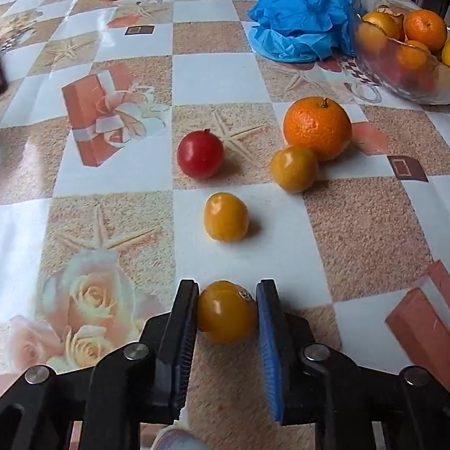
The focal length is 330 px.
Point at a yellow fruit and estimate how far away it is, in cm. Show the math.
Location: (225, 310)
Opposite edges: (227, 280), (227, 343)
Size in pixels = 343 − 280 = 63 px
Actual size ≈ 2.2 cm
Depth = focal length × actual size / size in pixels = 330 × 2.2 / 63 = 11.5 cm
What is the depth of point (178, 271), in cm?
13.5
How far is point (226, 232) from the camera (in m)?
0.136
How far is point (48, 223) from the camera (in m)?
0.143
